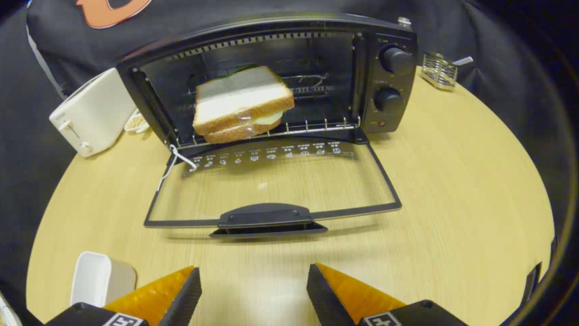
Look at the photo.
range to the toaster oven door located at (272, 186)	26.6cm.
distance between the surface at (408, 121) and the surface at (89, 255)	55.1cm.
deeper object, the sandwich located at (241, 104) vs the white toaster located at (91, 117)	The white toaster.
